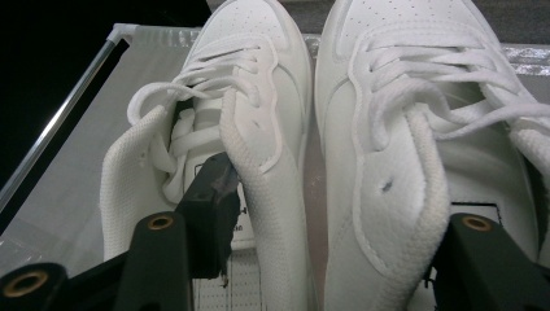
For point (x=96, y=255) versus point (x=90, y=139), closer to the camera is point (x=96, y=255).
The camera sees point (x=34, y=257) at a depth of 22.5 centimeters.
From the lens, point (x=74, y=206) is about 24.1 centimeters away.
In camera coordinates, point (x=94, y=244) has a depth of 22.4 centimeters.
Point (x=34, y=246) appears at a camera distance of 23.0 centimeters.
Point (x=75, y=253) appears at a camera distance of 22.3 centimeters.
